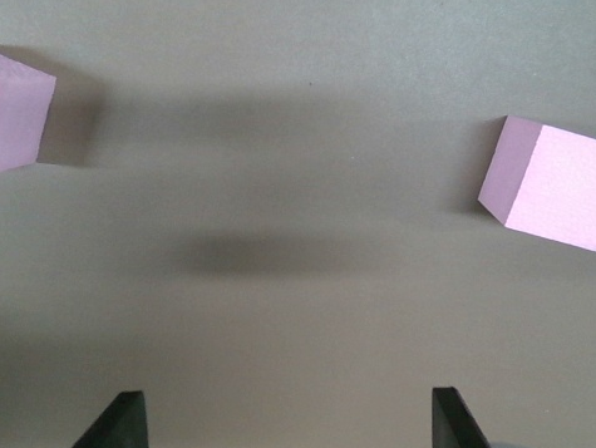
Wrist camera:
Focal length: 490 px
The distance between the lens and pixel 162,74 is 320 mm.
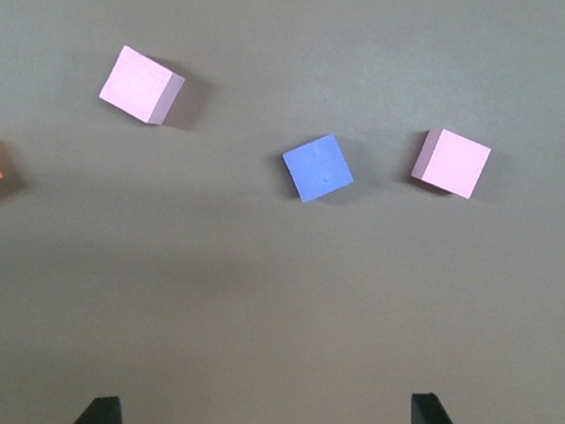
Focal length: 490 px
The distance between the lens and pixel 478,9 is 561 mm.
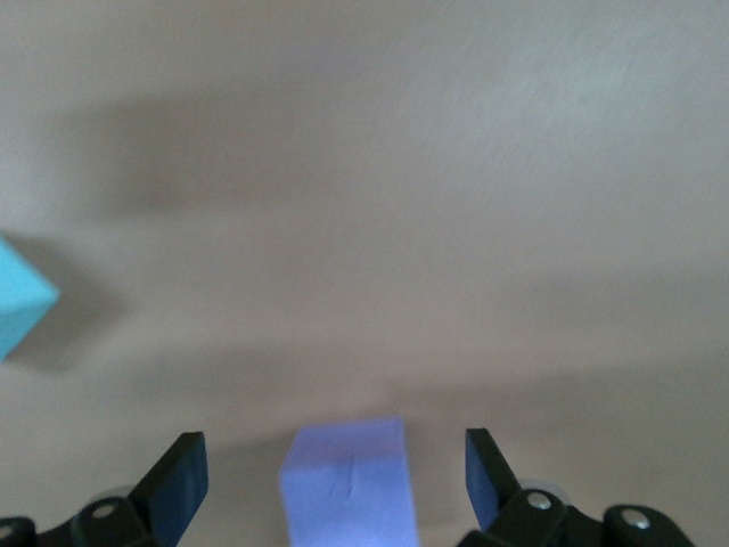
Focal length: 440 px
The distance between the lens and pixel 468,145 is 250 mm.
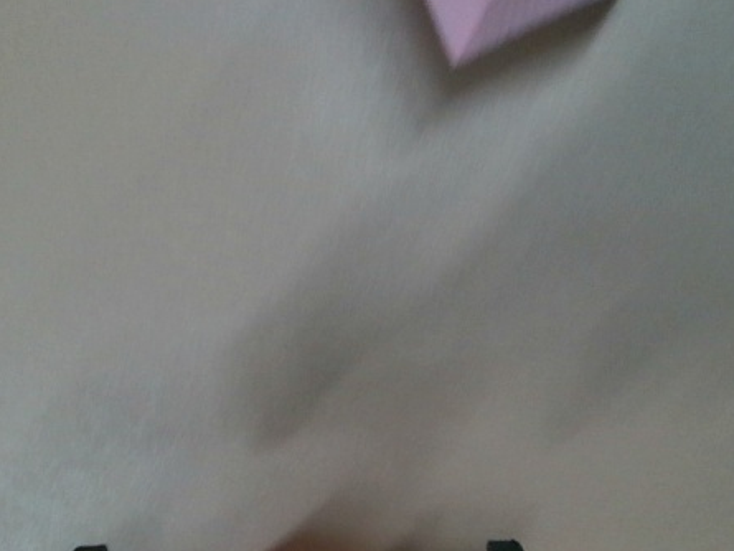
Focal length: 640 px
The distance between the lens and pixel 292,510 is 208 mm.
